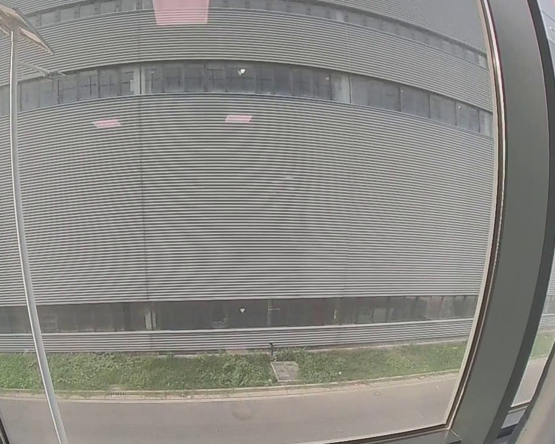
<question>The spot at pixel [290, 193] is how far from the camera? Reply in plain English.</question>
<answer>About 69.5cm from the camera.</answer>
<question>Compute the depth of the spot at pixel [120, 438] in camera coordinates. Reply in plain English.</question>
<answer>The spot at pixel [120, 438] sits about 60.1cm away.</answer>
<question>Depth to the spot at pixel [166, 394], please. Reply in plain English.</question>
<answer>Roughly 63.2cm from the viewpoint.</answer>
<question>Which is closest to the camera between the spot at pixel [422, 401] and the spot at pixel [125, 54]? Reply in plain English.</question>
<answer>The spot at pixel [125, 54] is nearer the lens.</answer>
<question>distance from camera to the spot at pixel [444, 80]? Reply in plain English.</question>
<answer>Its depth is about 80.0cm.</answer>
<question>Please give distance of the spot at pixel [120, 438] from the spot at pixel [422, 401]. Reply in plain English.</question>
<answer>Roughly 90.5cm in a straight line.</answer>
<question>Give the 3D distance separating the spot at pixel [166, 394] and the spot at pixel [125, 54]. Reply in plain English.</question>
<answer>Roughly 77.8cm in a straight line.</answer>
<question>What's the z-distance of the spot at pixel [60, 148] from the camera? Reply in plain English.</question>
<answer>Roughly 55.9cm.</answer>
